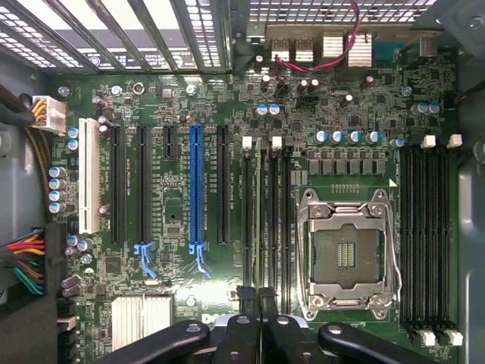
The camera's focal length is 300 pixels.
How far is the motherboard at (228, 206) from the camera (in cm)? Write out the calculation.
Actual size ≈ 32.1 cm
Opposite edges: (51, 207), (456, 206)
Size in pixels = √((456 - 51)² + (207 - 206)²) = 405 px
Depth = focal length · actual size / size in pixels = 300 · 32.1 / 405 = 23.8 cm
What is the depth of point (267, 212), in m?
0.237
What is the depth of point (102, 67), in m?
0.226
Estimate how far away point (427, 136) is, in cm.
22.1
